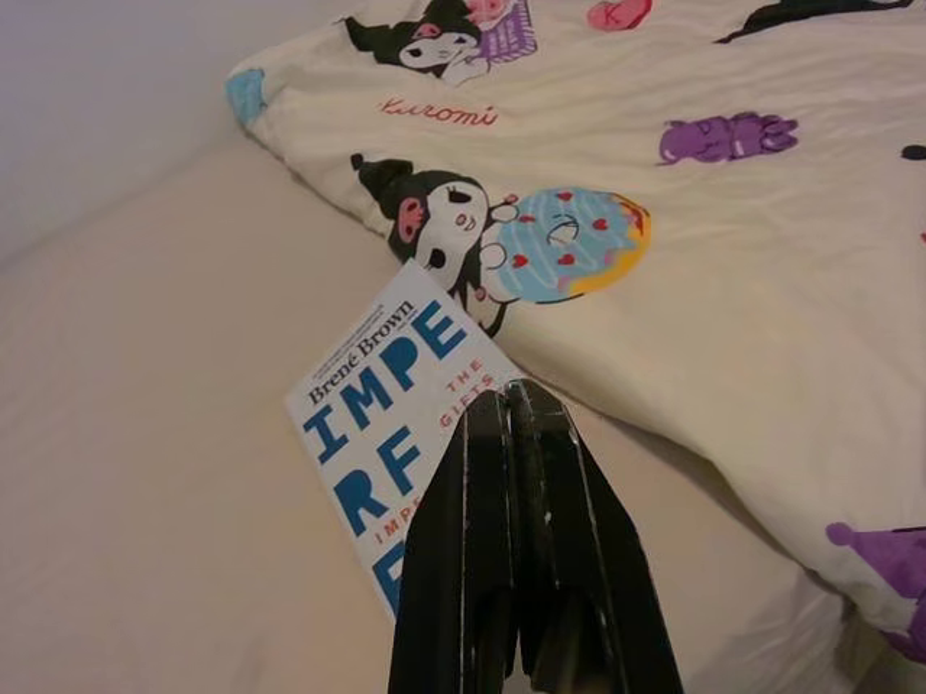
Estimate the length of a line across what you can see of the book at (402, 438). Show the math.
Actual size ≈ 13.9 cm
Endpoints: (338, 509), (491, 340)
Size in pixels = √((491 - 338)² + (509 - 340)²) = 228 px
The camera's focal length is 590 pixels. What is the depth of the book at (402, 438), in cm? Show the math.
Distance from the camera = focal length · actual size / size in pixels = 590 · 13.9 / 228 = 36.0 cm
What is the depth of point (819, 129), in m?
0.47
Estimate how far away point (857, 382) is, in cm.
31.8
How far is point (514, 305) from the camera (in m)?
0.41
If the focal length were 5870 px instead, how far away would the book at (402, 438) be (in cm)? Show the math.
Distance from the camera = focal length · actual size / size in pixels = 5870 · 13.9 / 228 = 357.9 cm
